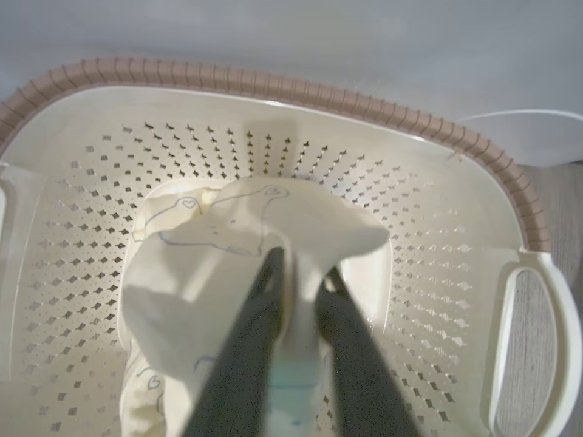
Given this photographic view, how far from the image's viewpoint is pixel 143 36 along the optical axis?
0.443 ft

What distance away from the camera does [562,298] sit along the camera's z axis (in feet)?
0.372

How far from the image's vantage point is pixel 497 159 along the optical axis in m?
0.128

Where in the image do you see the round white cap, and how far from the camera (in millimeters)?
(525, 118), 183 millimeters

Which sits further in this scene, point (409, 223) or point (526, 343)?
point (526, 343)

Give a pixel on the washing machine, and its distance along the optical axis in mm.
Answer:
(339,36), 123 mm

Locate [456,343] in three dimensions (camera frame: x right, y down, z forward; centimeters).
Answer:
(9.2, 7.0, 16.3)

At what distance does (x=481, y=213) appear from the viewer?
0.149 m

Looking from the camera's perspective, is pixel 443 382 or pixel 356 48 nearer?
pixel 356 48

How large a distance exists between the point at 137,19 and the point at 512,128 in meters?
0.237

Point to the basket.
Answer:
[279,85]

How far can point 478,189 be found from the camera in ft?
0.468

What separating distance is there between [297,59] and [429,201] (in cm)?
10.9

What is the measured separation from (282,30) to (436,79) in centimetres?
8.3

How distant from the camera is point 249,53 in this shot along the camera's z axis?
0.466 feet

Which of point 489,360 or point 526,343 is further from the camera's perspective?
point 526,343

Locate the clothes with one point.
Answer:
(200, 274)

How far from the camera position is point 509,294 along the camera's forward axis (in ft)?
0.469

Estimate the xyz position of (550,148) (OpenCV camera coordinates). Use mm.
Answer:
(219, -59, 236)

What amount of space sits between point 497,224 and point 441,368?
8.9 centimetres

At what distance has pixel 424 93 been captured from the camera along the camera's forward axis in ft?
0.539
